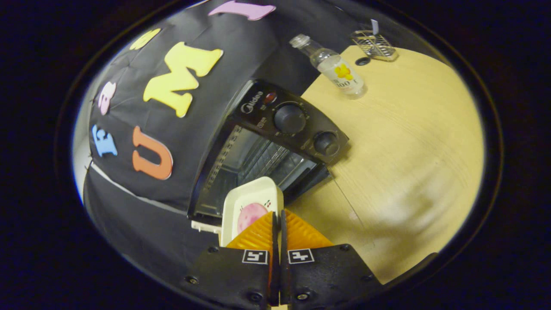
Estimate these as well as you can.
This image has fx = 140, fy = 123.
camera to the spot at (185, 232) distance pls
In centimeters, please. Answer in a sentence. From the viewpoint of this photo, the spot at (185, 232) is 75.4 cm away.
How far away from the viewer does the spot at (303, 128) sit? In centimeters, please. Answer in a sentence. The spot at (303, 128) lies at roughly 17.4 cm from the camera.
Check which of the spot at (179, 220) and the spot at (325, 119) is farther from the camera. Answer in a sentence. Depth comparison of the spot at (179, 220) and the spot at (325, 119): the farther is the spot at (179, 220).
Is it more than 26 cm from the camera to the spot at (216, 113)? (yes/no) yes
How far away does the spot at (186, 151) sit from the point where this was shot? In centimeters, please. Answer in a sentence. The spot at (186, 151) sits 58.2 cm from the camera.
